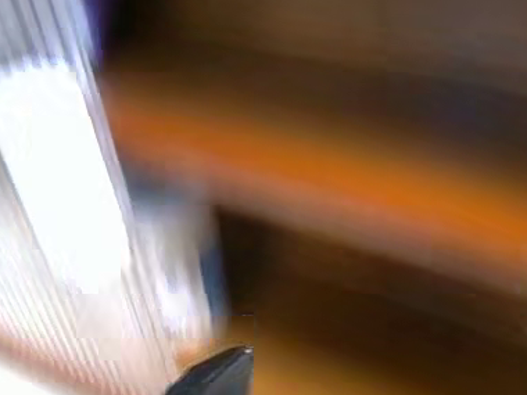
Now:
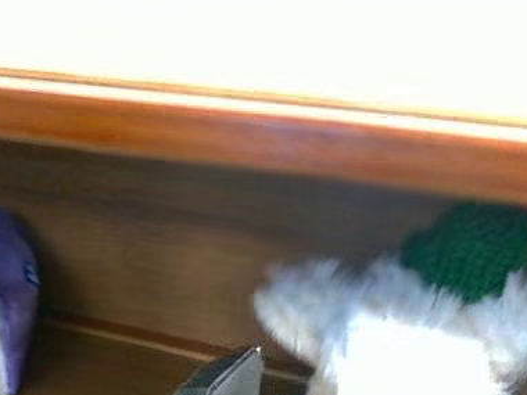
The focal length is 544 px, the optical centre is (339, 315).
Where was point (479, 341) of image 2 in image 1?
out of view
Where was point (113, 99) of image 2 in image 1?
out of view
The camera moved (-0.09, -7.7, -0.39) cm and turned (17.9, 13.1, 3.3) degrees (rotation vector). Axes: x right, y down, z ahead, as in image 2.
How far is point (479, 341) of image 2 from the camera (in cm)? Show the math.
Same point in image 1: out of view, so can't triangulate
Depth by eye ≈ 13.3 cm
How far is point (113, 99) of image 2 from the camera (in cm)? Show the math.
Same point in image 1: out of view, so can't triangulate
Depth by eye ≈ 11.4 cm
